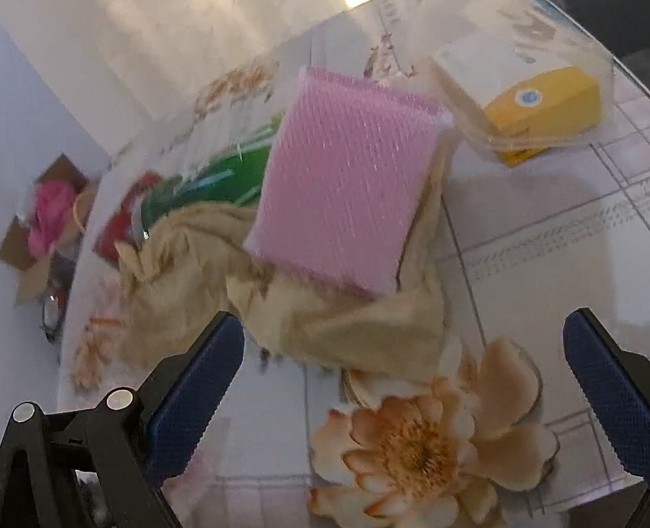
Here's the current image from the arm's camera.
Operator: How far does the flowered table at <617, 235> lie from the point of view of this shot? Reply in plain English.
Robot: The range from the camera to the flowered table at <617, 235> is 134 mm.
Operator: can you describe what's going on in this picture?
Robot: a gripper is open over a table with a flower-patterned cover. a few household items are laid out on it, including a crumpled cloth, a sponge-like pad and a see-through plastic container. off to the left there's an open cardboard box with something inside.
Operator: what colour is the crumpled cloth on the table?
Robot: tan or beige
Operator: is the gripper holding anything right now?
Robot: no, its jaws are open and there's nothing held between them.
